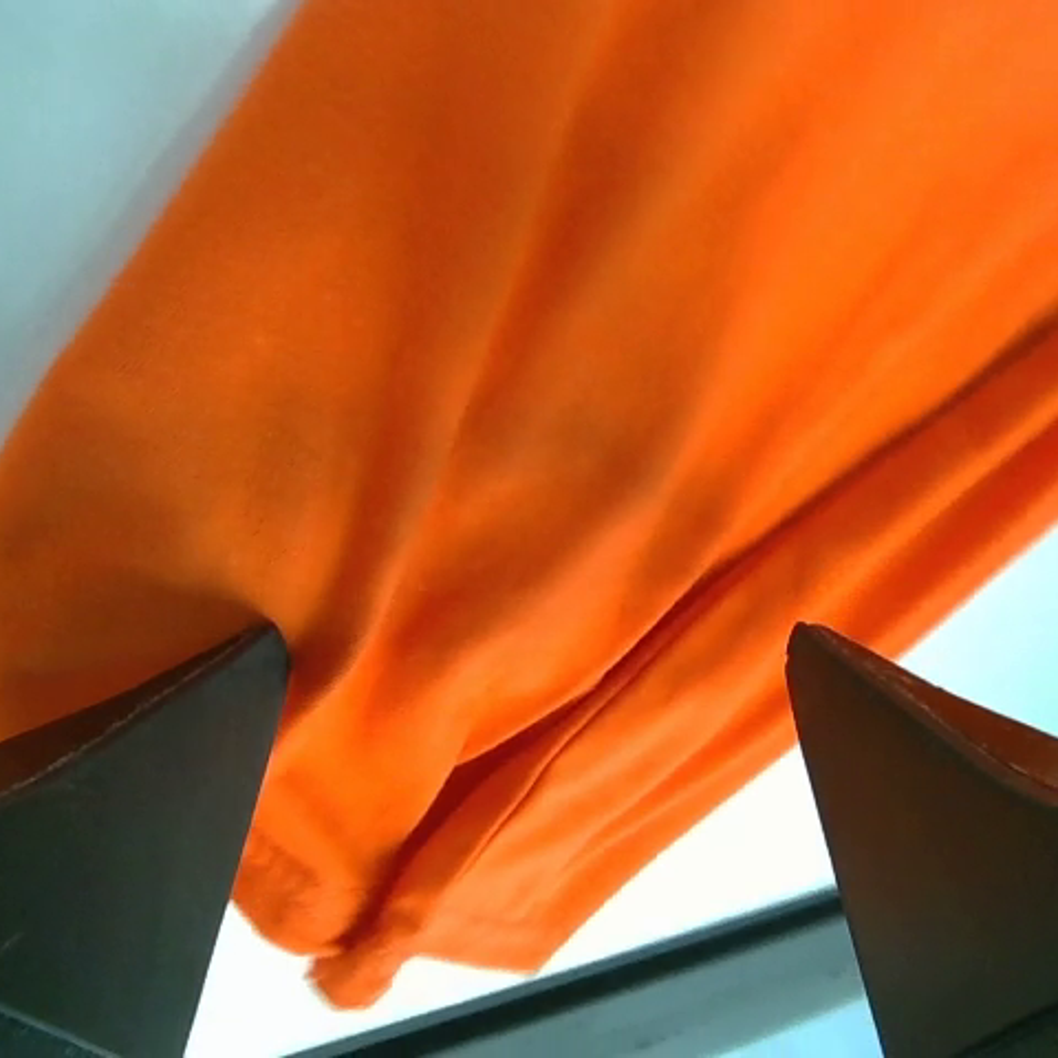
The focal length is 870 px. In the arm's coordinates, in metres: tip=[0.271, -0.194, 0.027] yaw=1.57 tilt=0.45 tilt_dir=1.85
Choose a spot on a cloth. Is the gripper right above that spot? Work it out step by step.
Cloth: at (560, 351)
Where the gripper would land: (498, 617)
Offset right in the image ≈ 0.014 m
Offset up in the image ≈ 0.046 m
Image right, in the arm's axes = (cos(yaw), sin(yaw)) = (cos(1.57), sin(1.57)) = (0.001, 1.000)
Image up, in the arm's axes = (-sin(yaw), cos(yaw)) = (-1.000, 0.001)
Move = offset right * image right + offset up * image up = 0.014 * (0.001, 1.000) + 0.046 * (-1.000, 0.001) = (-0.046, 0.014) m
Target = tip + move = (0.271, -0.194) + (-0.046, 0.014) = (0.225, -0.180) m
Length of the move = sqrt((-0.046)^2 + 0.014^2) = 0.048 m
Lined up (within 0.02 m)? 0.048 >= 0.02, so no
